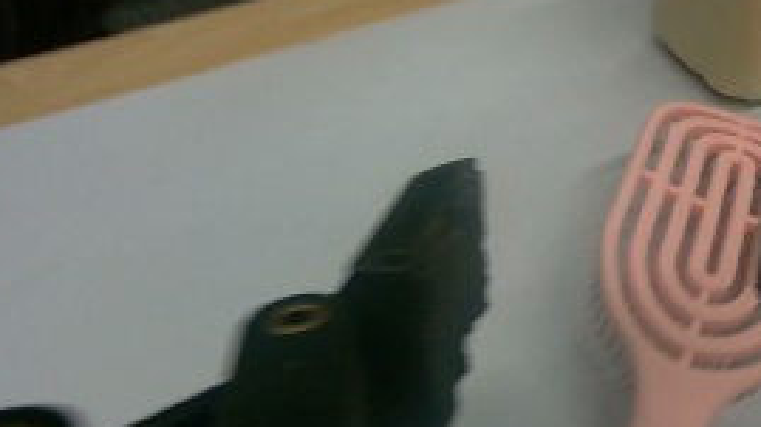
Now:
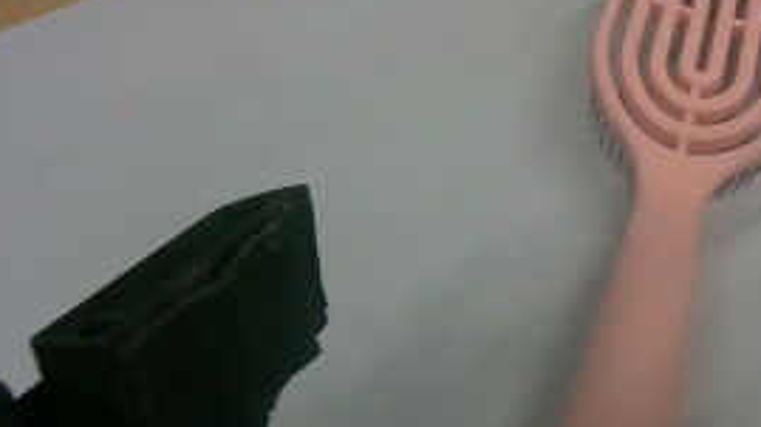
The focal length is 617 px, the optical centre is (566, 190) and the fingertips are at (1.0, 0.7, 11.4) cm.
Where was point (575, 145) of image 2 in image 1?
[573, 327]
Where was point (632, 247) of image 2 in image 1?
out of view
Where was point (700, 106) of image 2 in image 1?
[708, 313]
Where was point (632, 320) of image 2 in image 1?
out of view
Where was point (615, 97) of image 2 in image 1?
[620, 294]
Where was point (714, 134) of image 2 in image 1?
[721, 348]
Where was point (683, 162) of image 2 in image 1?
[686, 377]
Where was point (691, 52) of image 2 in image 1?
[703, 250]
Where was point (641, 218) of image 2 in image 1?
out of view
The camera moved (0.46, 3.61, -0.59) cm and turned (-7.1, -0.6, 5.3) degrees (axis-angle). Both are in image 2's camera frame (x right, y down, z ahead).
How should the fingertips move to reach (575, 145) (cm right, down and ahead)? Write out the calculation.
In image 1: (573, 327)
Lens distortion: small
With the camera's turn undone = (573, 327) rotated by (7.1, 0.6, -5.3) degrees = (588, 247)
Parallax in y = 247 − 145 = 102 px
Pixels from centre = 247 − 190 = 57 px
Depth = (focal length × move down − pixels from centre × move ahead) / parallax = (617 × 3.61 − 57 × (-0.59)) / 102 = (2227.37 − (-33.63)) / 102 = 2261 / 102 = 22.2 cm
Right of the camera = (x − centre x) × depth / focal length = (575 − 566) × 22.2 / 617 = 0.3 cm
Down from the camera = (y − centre y) × depth / focal length = (145 − 190) × 22.2 / 617 = -1.6 cm
Offset = (right, down, depth) − fingertips = (0.3, -1.6, 22.2) − (1.0, 0.7, 11.4) = (-0.7, -2.3, 10.8) cm
Is that point where the fingertips would close? no
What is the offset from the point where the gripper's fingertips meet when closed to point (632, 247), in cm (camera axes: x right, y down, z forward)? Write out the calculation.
In image 1: out of view, so can't triangulate
Depth ≈ 16.7 cm
Right of the camera = (x − centre x) × depth / focal length = (632 − 566) × 16.7 / 617 = 1.8 cm
Down from the camera = (y − centre y) × depth / focal length = (247 − 190) × 16.7 / 617 = 1.5 cm
Offset = (right, down, depth) − fingertips = (1.8, 1.5, 16.7) − (1.0, 0.7, 11.4) = (0.8, 0.8, 5.3) cm
Is that point where the fingertips would close? no
